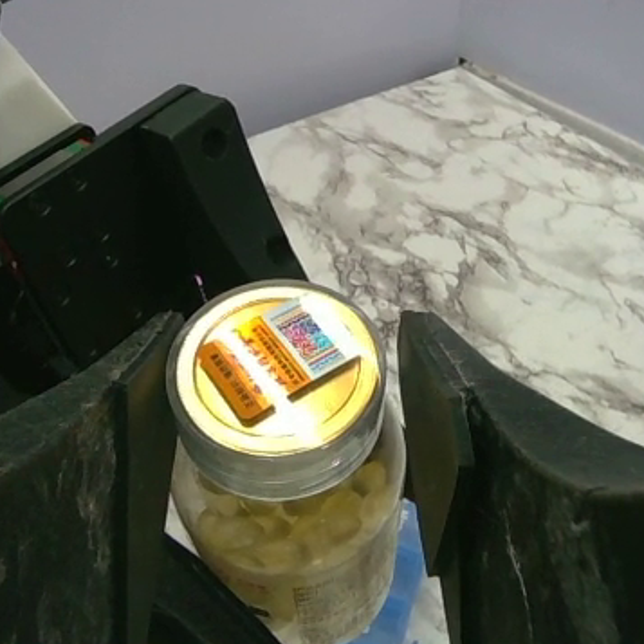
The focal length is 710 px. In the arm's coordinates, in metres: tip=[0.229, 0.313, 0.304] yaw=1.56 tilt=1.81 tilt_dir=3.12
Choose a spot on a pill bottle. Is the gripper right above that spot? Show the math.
Pill bottle: pixel (291, 451)
Spot straight below the gripper: (292, 324)
Offset right in the picture ≈ 0.001 m
Offset up in the picture ≈ -0.036 m
Picture right, in the arm's axes = (cos(yaw), sin(yaw)) = (cos(1.56), sin(1.56)) = (0.011, 1.000)
Picture up, in the arm's axes = (-sin(yaw), cos(yaw)) = (-1.000, 0.011)
Move = offset right × picture right + offset up × picture up = 0.001 × (0.011, 1.000) + (-0.036) × (-1.000, 0.011) = (0.036, 0.001) m
Goal = tip + move = (0.229, 0.313) + (0.036, 0.001) = (0.265, 0.314) m
Length of the move = √(0.036² + 0.001²) = 0.036 m
Lined up (within 0.02 m)? 0.036 ≥ 0.02, so no
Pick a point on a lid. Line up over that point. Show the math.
Lid: pixel (278, 361)
Spot straight below the gripper: (292, 324)
Offset right in the picture ≈ -0.002 m
Offset up in the picture ≈ -0.019 m
Picture right, in the arm's axes = (cos(yaw), sin(yaw)) = (cos(1.56), sin(1.56)) = (0.011, 1.000)
Picture up, in the arm's axes = (-sin(yaw), cos(yaw)) = (-1.000, 0.011)
Move = offset right × picture right + offset up × picture up = -0.002 × (0.011, 1.000) + (-0.019) × (-1.000, 0.011) = (0.019, -0.002) m
Goal = tip + move = (0.229, 0.313) + (0.019, -0.002) = (0.248, 0.311) m
Length of the move = √(0.019² + (-0.002)²) = 0.019 m
Lined up before the move (within 0.02 m)? 0.019 < 0.02, so yes
